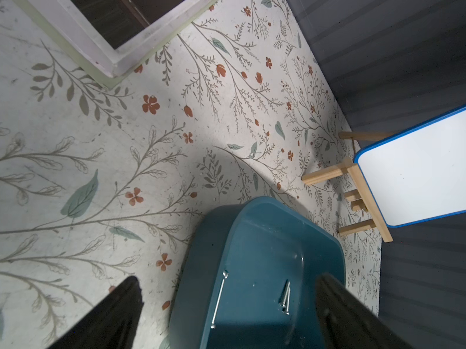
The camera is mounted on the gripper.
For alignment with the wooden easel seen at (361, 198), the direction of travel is right.
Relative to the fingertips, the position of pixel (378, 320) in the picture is lower.
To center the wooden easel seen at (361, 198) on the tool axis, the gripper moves 23.4 cm to the right and 10.0 cm down.
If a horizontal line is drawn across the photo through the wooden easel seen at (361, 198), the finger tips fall below it.
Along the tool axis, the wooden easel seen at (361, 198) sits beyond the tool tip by 22.3 cm.
